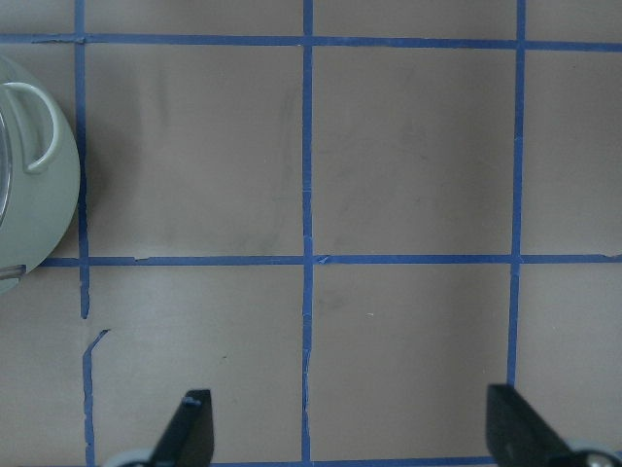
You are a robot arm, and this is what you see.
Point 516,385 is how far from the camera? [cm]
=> 52.4 centimetres.
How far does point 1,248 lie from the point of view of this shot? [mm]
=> 370 millimetres.
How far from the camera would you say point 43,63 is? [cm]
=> 47.3 centimetres.
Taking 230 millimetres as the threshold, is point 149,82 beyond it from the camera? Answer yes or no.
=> Yes.
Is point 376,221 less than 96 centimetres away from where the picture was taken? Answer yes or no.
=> Yes.
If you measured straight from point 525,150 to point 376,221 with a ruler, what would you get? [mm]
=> 183 millimetres.
